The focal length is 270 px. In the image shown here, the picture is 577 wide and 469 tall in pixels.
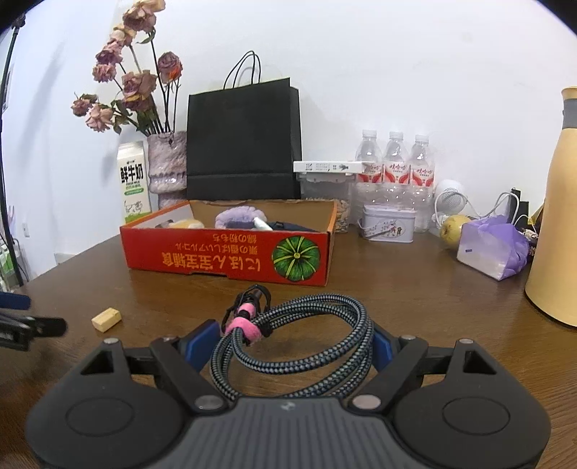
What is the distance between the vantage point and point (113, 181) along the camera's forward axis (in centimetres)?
74.7

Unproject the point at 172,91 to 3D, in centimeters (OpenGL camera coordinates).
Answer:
(-33.2, 47.8, -59.8)

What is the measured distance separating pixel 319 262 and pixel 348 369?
0.731ft

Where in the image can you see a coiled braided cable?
[306,339]

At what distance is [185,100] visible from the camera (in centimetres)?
60.6

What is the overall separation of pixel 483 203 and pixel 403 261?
0.365 m

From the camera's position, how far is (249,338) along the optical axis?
0.462 feet

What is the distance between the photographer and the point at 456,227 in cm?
41.9

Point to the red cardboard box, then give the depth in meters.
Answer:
(231, 256), 0.342 meters

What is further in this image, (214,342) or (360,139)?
(360,139)

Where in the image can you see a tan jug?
[555,217]

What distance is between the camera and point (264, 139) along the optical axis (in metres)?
0.503

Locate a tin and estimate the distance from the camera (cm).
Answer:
(387, 222), 48.9 cm

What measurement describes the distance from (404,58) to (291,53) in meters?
0.276

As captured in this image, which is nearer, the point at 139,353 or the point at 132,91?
the point at 139,353

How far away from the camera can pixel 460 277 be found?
1.136 ft

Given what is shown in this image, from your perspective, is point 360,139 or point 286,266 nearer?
point 286,266

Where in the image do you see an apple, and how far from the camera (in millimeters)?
(455, 225), 422 millimeters

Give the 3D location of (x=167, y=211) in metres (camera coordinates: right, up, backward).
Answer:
(-0.245, 0.099, -0.493)

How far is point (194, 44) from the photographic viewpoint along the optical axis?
0.535 m

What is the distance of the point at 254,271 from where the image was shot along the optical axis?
34.5cm

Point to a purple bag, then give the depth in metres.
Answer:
[494, 245], 0.329 metres

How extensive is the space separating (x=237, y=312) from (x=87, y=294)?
303mm
